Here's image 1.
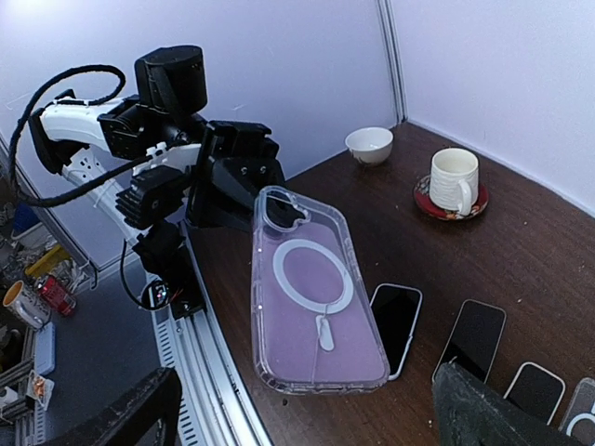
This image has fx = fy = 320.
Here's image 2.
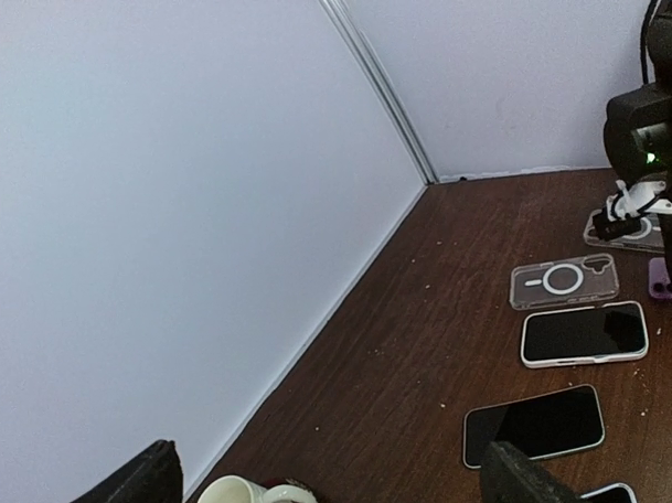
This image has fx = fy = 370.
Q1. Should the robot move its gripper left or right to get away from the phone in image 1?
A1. Left.

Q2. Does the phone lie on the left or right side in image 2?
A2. Right.

